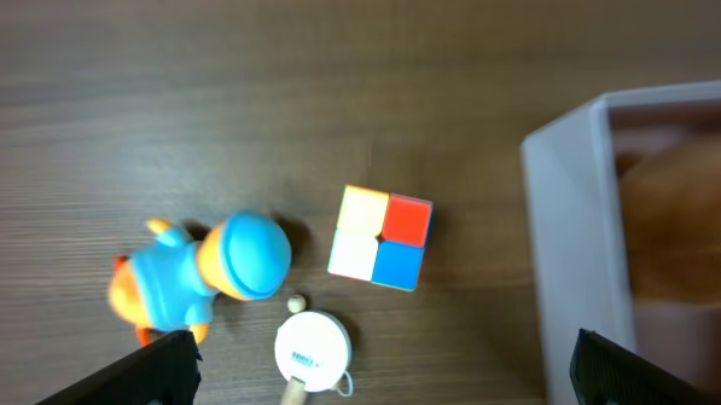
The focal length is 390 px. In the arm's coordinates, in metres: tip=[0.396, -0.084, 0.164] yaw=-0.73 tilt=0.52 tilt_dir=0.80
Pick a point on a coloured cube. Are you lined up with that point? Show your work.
Coloured cube: pixel (383, 238)
Where the gripper would land: (380, 286)
Offset right in the picture ≈ 0.002 m
Offset up in the picture ≈ 0.026 m
Picture right, in the arm's axes = (cos(yaw), sin(yaw)) = (cos(-0.73), sin(-0.73)) = (0.745, -0.667)
Picture up, in the arm's axes = (-sin(yaw), cos(yaw)) = (0.667, 0.745)
Move = offset right · picture right + offset up · picture up = 0.002 · (0.745, -0.667) + 0.026 · (0.667, 0.745) = (0.019, 0.018) m
New position = tip + move = (0.396, -0.084) + (0.019, 0.018) = (0.415, -0.066) m
Distance to move = √(0.019² + 0.018²) = 0.026 m
Lined up (within 0.02 m)? 0.026 ≥ 0.02, so no
